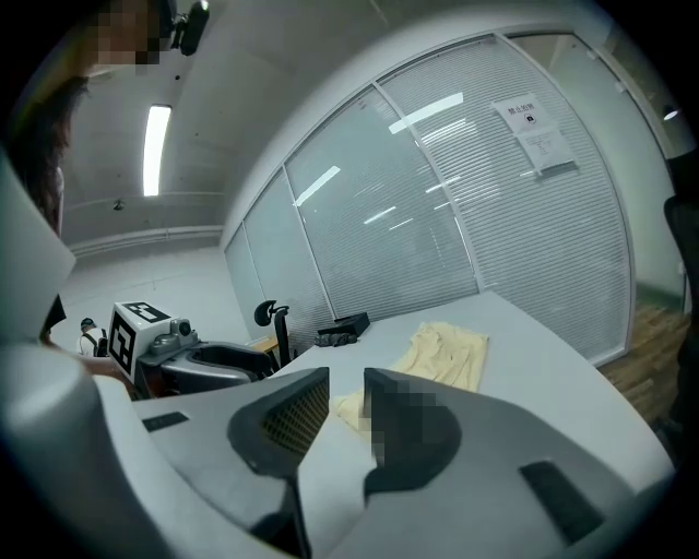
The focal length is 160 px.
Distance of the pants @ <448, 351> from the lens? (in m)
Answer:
I'd estimate 0.391 metres.
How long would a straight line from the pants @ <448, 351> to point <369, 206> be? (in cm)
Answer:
About 95.1 centimetres, straight-line.
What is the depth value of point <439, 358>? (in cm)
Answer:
It's about 37.5 centimetres away.
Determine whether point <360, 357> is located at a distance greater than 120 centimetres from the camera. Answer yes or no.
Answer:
no
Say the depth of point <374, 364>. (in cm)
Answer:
It's about 51.1 centimetres away.
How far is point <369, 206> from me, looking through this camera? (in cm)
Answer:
Its depth is about 103.1 centimetres.
